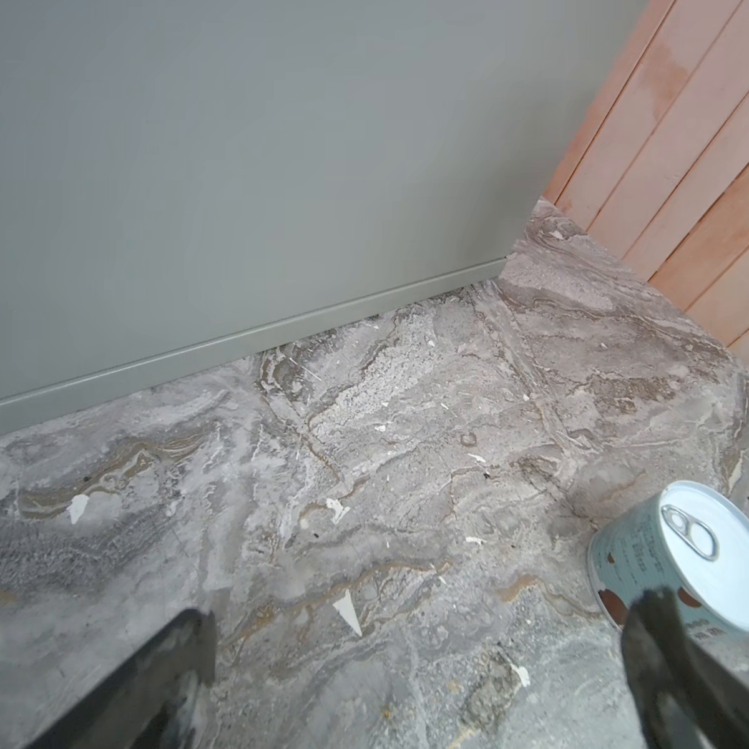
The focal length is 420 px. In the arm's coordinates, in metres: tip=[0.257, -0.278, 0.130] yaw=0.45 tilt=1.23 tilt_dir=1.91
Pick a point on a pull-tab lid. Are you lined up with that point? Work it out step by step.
Pull-tab lid: pixel (722, 555)
Where the gripper would land if lowered vertically: (324, 710)
Gap right in the image ~ 0.193 m
Gap up in the image ~ 0.062 m
Image right, in the arm's axes = (cos(yaw), sin(yaw)) = (cos(0.45), sin(0.45)) = (0.900, 0.435)
Image up, in the arm's axes = (-sin(yaw), cos(yaw)) = (-0.435, 0.900)
Move = gap right * image right + gap up * image up = 0.193 * (0.900, 0.435) + 0.062 * (-0.435, 0.900) = (0.147, 0.140) m
Goal = tip + move = (0.257, -0.278) + (0.147, 0.140) = (0.404, -0.138) m
Length of the move = sqrt(0.147**2 + 0.140**2) = 0.203 m
Lined up (within 0.02 m)? 0.203 >= 0.02, so no
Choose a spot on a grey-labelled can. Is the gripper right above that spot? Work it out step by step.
Grey-labelled can: pixel (685, 544)
Where the gripper would land if lowered vertically: (324, 710)
Gap right in the image ~ 0.170 m
Gap up in the image ~ 0.064 m
Image right, in the arm's axes = (cos(yaw), sin(yaw)) = (cos(0.45), sin(0.45)) = (0.900, 0.435)
Image up, in the arm's axes = (-sin(yaw), cos(yaw)) = (-0.435, 0.900)
Move = gap right * image right + gap up * image up = 0.170 * (0.900, 0.435) + 0.064 * (-0.435, 0.900) = (0.125, 0.132) m
Goal = tip + move = (0.257, -0.278) + (0.125, 0.132) = (0.382, -0.146) m
Length of the move = sqrt(0.125**2 + 0.132**2) = 0.182 m
Lined up (within 0.02 m)? 0.182 >= 0.02, so no
